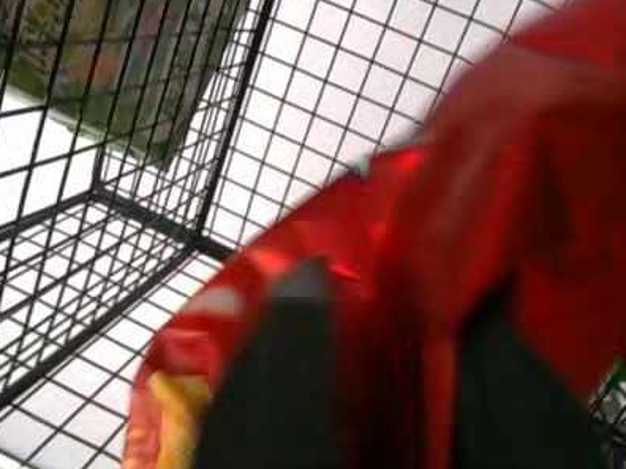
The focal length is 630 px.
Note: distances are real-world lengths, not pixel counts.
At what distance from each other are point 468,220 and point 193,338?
0.05 metres

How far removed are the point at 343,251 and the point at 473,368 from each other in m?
0.04

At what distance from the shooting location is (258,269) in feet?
0.36

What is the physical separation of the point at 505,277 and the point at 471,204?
1.1cm

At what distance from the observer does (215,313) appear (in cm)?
10.4

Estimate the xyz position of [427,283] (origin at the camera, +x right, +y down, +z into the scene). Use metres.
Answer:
(0.015, 0.006, 0.081)

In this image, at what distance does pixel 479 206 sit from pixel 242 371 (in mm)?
39

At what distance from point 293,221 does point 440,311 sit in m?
0.04

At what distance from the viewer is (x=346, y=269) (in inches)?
3.68

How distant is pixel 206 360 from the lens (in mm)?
96

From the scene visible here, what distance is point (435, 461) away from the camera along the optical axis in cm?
6.7

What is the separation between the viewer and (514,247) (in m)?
0.08

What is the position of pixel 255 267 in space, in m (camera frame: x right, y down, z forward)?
(-0.010, 0.006, 0.109)

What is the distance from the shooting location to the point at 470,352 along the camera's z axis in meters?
0.07

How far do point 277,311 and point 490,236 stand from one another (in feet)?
0.10

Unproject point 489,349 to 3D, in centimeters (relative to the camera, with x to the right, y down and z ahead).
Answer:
(2.0, 1.3, 7.0)

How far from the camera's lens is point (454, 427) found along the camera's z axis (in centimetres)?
6.6

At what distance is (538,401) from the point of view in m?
0.07
